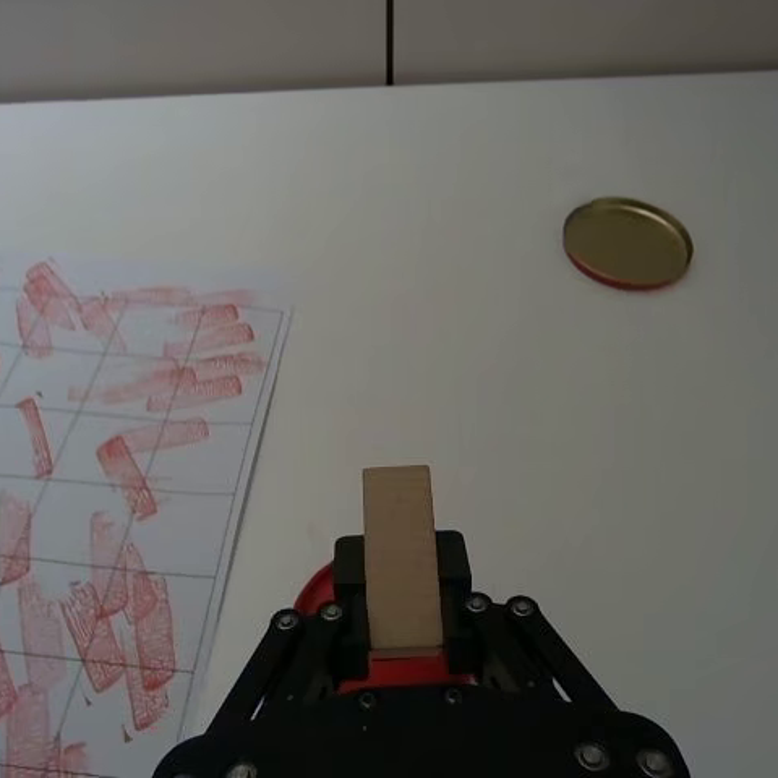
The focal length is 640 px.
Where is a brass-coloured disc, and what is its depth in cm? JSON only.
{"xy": [628, 243], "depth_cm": 33.1}
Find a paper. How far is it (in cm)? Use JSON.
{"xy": [65, 420], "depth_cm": 27.4}
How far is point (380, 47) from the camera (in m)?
0.398
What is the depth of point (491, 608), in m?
0.151
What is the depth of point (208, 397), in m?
0.282
